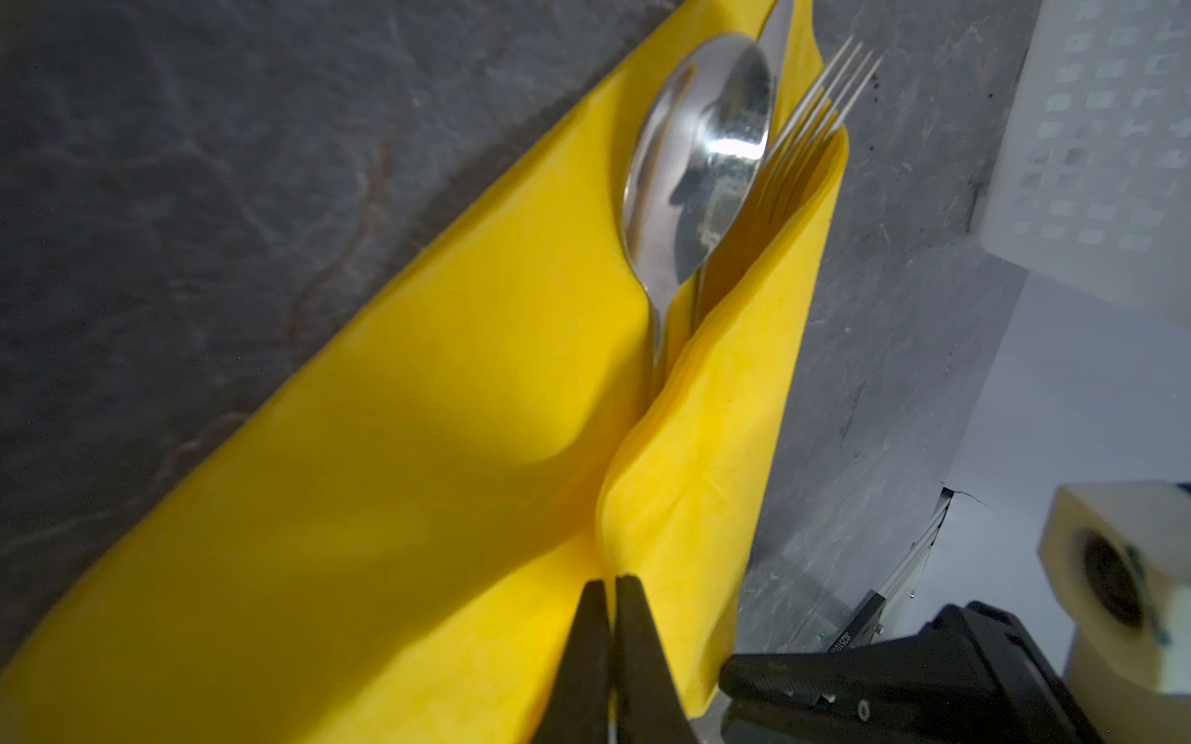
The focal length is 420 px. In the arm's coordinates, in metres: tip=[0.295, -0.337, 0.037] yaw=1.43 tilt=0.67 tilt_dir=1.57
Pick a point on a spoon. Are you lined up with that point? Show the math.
Spoon: at (704, 132)
Where the gripper would land if it went straight down: (560, 561)
Gap right in the picture ≈ 0.030 m
Gap up in the picture ≈ 0.091 m
Picture right, in the arm's axes = (cos(yaw), sin(yaw)) = (cos(1.43), sin(1.43)) = (0.140, 0.990)
Picture up, in the arm's axes = (-sin(yaw), cos(yaw)) = (-0.990, 0.140)
Move = gap right · picture right + gap up · picture up = 0.030 · (0.140, 0.990) + 0.091 · (-0.990, 0.140) = (-0.086, 0.042) m
New position = tip + move = (0.295, -0.337) + (-0.086, 0.042) = (0.209, -0.295) m
Distance to move = √((-0.086)² + 0.042²) = 0.096 m
Lined up (within 0.02 m)? 0.096 ≥ 0.02, so no
